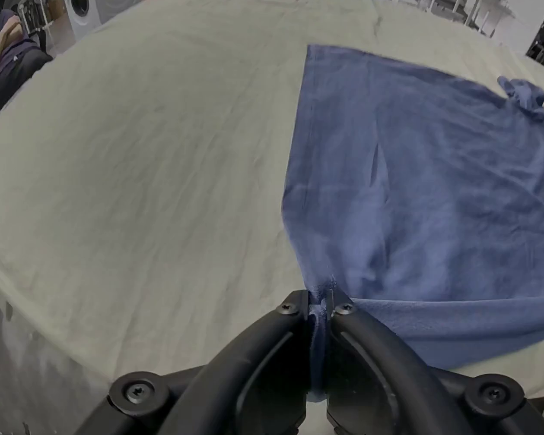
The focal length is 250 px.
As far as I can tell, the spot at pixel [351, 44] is three hundred fifty-two millimetres from the camera.
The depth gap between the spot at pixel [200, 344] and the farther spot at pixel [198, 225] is forty-one millimetres.
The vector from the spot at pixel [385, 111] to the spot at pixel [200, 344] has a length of three hundred seven millimetres.
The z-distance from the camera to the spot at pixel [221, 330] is one hundred sixty-four millimetres.
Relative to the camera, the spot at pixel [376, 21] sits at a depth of four hundred thirty-seven millimetres.
